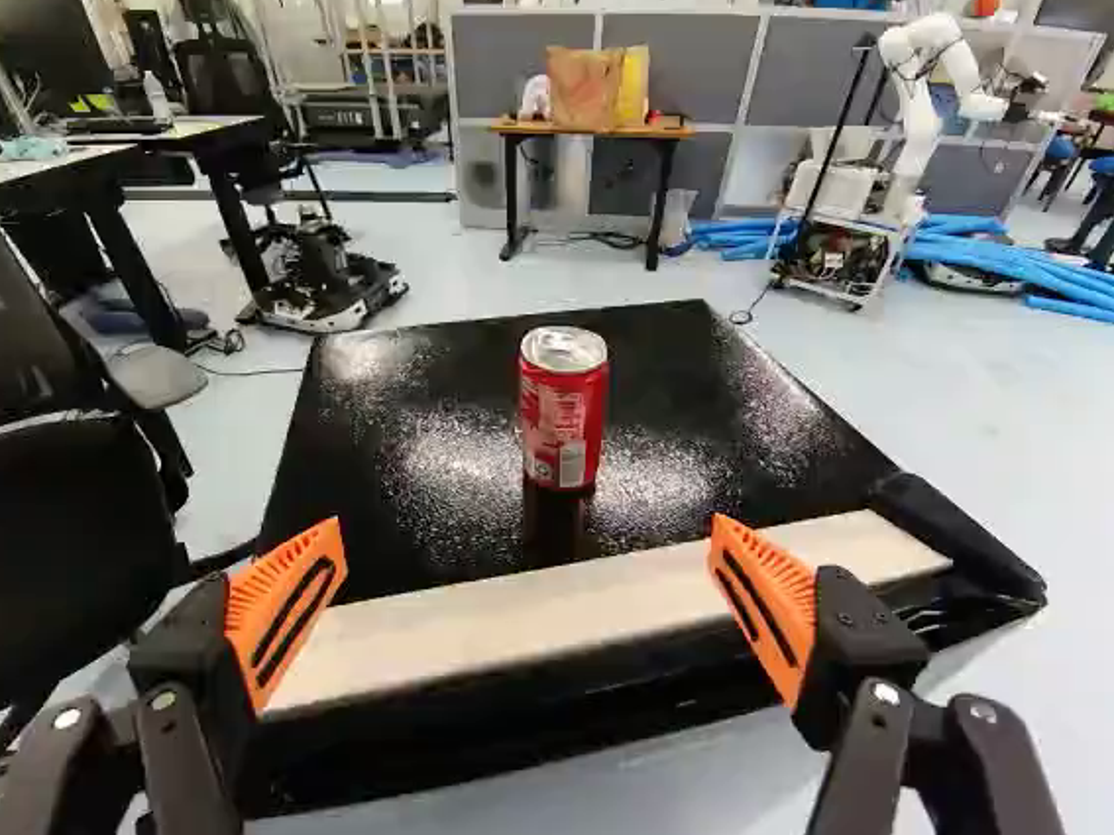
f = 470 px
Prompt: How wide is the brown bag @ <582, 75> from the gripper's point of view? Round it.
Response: About 31 cm.

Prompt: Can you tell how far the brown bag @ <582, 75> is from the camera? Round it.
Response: It's roughly 211 cm from the lens.

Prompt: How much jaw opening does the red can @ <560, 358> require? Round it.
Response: Just about 5 cm.

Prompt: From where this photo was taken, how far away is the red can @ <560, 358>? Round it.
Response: Around 29 cm.

